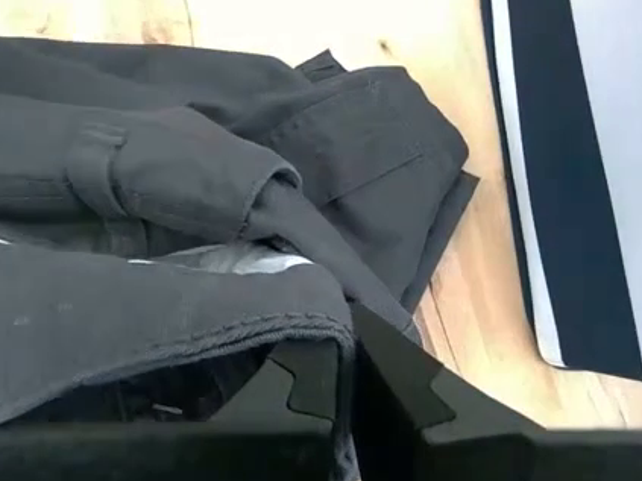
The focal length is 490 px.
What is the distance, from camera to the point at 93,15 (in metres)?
0.317

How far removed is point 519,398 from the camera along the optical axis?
1.068 feet

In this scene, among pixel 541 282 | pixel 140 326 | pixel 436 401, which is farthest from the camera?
pixel 541 282

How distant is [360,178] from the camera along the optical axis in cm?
29.0

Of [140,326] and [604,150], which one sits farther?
[604,150]

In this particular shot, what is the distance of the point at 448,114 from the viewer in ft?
1.198

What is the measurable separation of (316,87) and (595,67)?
156mm

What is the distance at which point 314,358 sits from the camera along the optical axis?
7.6 cm

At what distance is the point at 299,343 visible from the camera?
0.081 meters

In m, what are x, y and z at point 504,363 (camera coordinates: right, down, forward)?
(0.120, 0.080, 0.329)

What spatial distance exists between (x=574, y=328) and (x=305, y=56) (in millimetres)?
249

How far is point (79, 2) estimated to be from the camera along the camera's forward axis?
0.316 m

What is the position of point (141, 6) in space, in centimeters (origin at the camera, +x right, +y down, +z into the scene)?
(-12.3, -16.0, 32.8)

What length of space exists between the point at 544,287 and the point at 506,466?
313 mm

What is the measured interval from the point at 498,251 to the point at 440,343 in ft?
0.261

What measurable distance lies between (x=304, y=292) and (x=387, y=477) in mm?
36

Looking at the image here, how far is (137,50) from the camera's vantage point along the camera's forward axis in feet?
0.934

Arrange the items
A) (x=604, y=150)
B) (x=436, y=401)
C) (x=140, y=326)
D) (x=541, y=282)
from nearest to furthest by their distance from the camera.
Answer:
(x=436, y=401)
(x=140, y=326)
(x=604, y=150)
(x=541, y=282)

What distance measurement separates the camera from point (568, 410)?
1.090 ft

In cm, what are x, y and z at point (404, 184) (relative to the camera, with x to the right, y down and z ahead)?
(5.0, -3.4, 30.0)

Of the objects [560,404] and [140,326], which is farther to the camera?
[560,404]

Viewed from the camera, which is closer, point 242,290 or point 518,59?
point 242,290

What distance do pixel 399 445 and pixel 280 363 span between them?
20 millimetres
